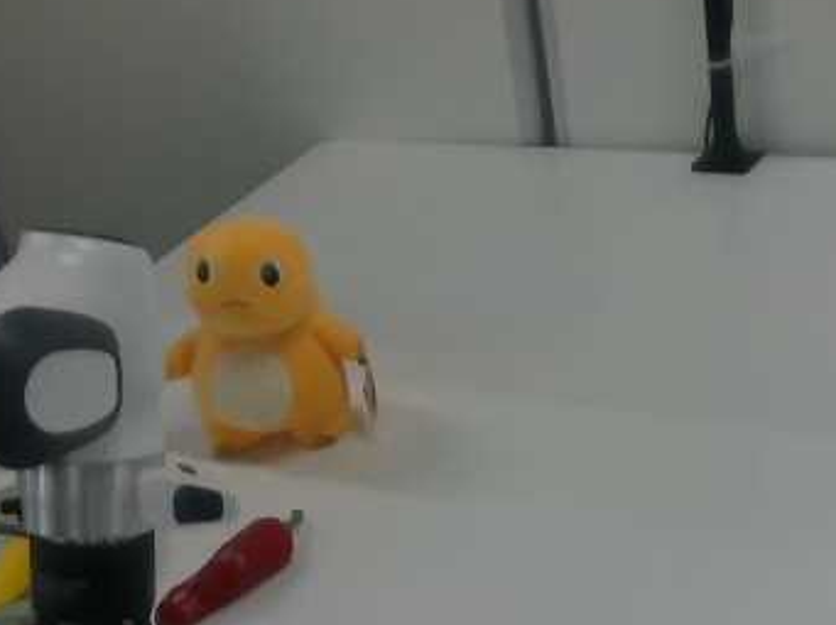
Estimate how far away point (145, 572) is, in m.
0.927
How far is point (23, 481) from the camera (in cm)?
89.0
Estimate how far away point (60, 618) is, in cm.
90.4
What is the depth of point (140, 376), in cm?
88.6
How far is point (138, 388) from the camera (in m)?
0.887
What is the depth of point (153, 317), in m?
0.896
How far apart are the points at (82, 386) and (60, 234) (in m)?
0.099
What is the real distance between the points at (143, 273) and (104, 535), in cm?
15.8
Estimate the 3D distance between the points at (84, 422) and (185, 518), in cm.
11.3
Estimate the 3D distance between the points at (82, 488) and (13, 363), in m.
0.118
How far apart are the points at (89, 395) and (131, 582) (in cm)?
14.0
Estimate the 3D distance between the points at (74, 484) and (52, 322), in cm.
11.0
